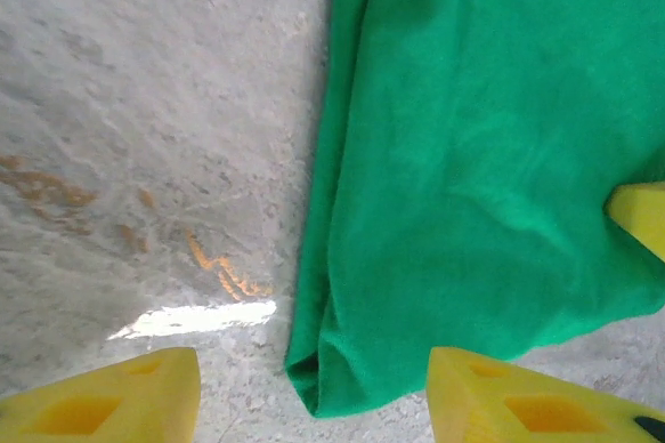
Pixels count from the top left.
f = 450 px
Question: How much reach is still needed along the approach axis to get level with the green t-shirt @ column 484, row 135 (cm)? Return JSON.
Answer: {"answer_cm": 7.5}

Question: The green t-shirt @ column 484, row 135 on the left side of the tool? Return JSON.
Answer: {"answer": false}

